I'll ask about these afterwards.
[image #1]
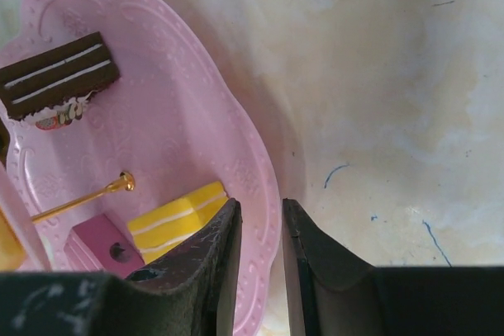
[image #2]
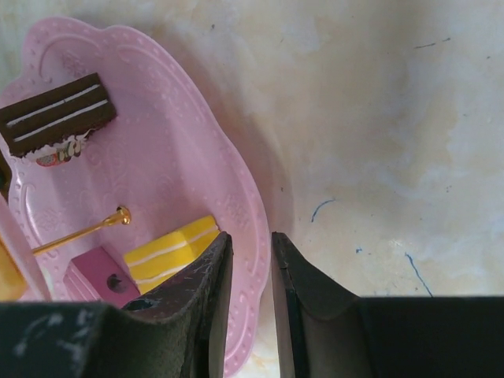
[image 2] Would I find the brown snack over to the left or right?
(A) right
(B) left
B

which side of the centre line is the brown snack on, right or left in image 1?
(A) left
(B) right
A

